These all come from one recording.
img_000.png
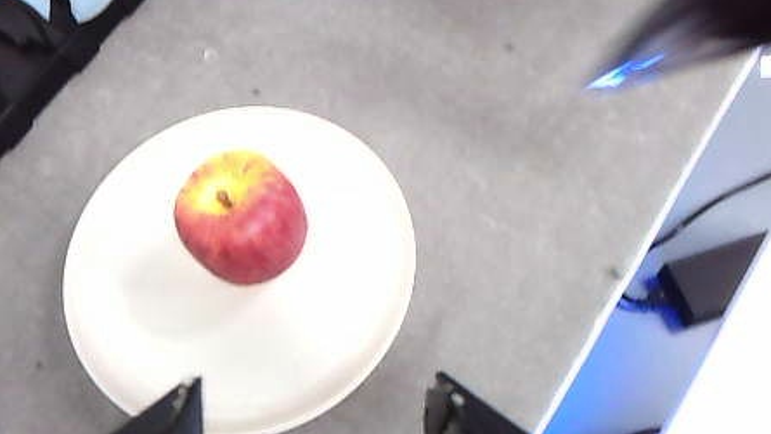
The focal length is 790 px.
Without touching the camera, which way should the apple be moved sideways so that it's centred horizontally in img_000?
Right.

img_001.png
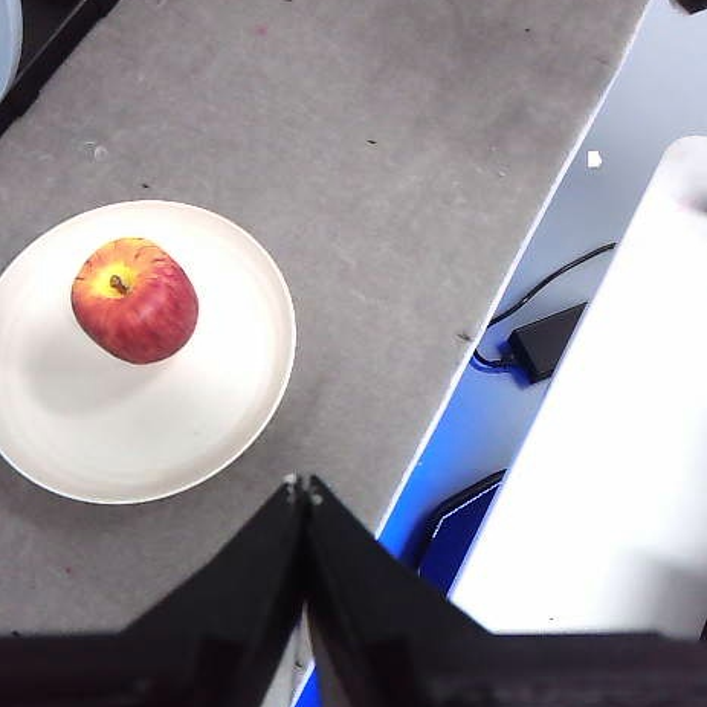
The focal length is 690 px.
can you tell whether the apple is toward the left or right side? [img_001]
Left.

